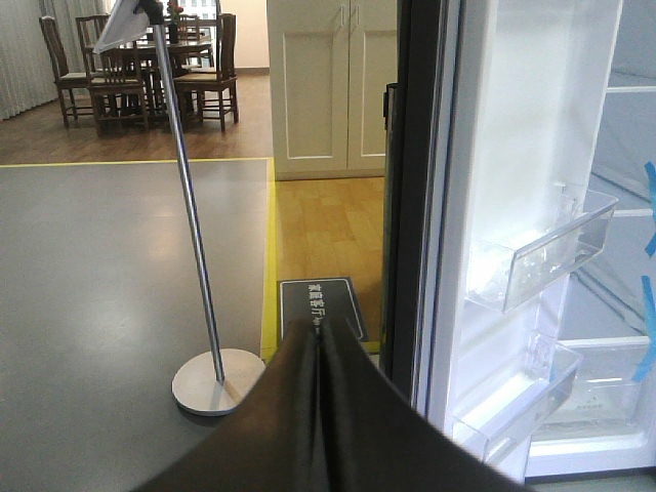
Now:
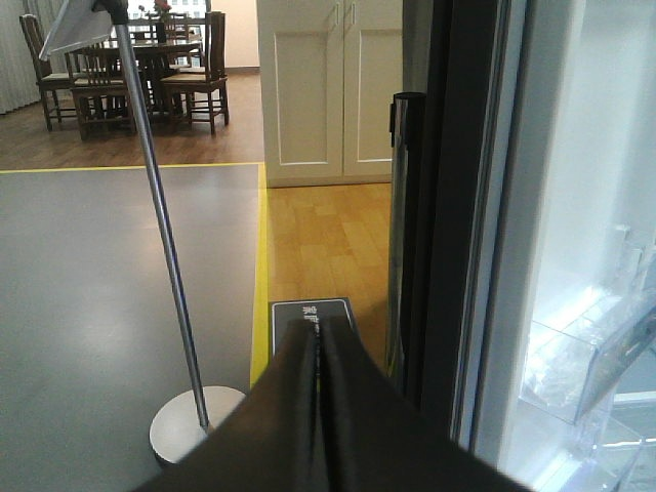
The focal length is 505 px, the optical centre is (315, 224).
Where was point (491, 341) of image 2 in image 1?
[445, 255]
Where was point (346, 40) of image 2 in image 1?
[351, 41]
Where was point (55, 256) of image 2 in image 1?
[79, 240]
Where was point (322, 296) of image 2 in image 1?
[326, 276]
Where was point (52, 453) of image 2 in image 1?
[86, 403]
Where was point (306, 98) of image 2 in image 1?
[313, 96]
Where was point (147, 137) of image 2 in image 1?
[176, 121]
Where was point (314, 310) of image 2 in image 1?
[318, 287]
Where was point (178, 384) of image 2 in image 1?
[198, 347]
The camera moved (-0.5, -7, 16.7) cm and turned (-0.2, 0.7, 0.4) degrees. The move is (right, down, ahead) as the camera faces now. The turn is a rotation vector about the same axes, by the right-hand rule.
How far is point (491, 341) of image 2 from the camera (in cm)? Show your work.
In image 1: (445, 255)
Lens distortion: small
Corrected for the turn = (445, 255) rotated by (0.2, -0.7, -0.4) degrees = (439, 252)
Shift in y = 252 − 341 = -89 px
Pixels from centre = 252 − 224 = 28 px
Depth = (focal length × move down − pixels from centre × move ahead) ÷ shift = (505 × (-7) − 28 × 16.7) ÷ (-89) = (-3535 − 467.6) ÷ (-89) = -4002.6 ÷ (-89) = 45.0 cm
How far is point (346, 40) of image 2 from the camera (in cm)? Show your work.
In image 1: (351, 41)
Lens distortion: small
Corrected for the turn = (351, 41) rotated by (0.2, -0.7, -0.4) degrees = (344, 39)
Shift in x = 344 − 346 = -2 px, too small to triangulate
Estimated depth ≈ 284.6 cm
